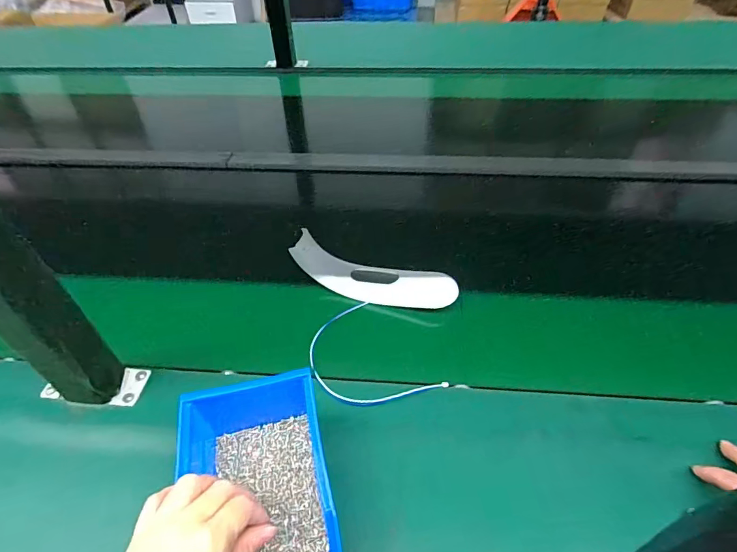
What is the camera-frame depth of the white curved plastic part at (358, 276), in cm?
51.5
